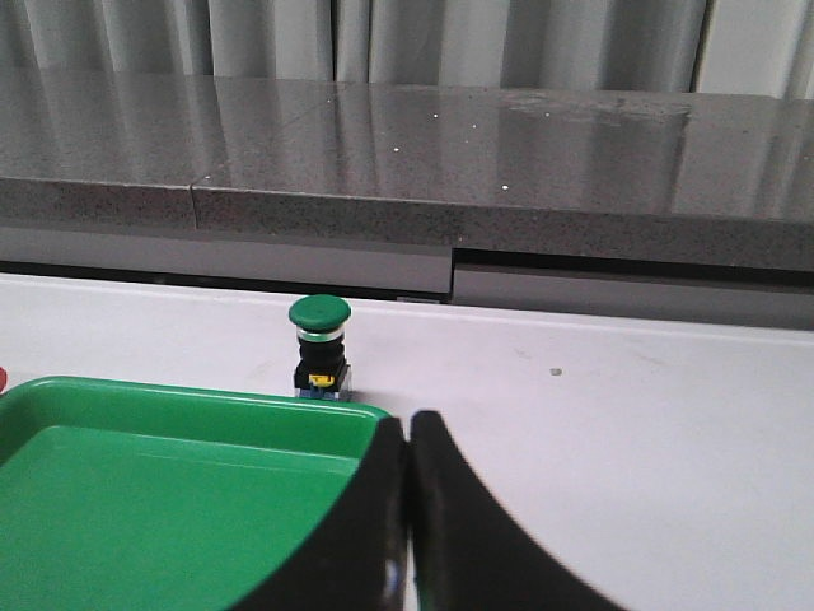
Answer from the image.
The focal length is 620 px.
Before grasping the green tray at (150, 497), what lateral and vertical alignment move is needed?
14.4 cm left and 15.9 cm down
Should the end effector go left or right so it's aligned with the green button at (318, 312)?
Left
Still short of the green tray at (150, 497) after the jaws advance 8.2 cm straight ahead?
Yes
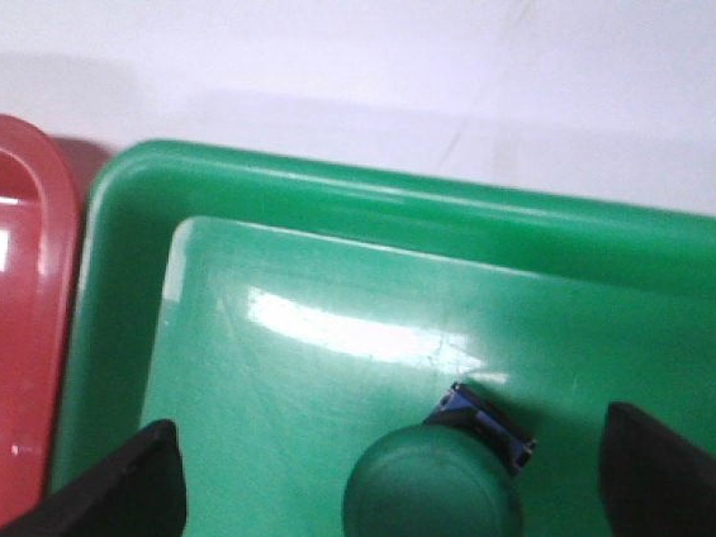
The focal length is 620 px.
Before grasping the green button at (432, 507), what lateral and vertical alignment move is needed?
0.7 cm right and 1.7 cm down
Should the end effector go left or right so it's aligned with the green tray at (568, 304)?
Right
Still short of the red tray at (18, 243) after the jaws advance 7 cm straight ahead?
Yes
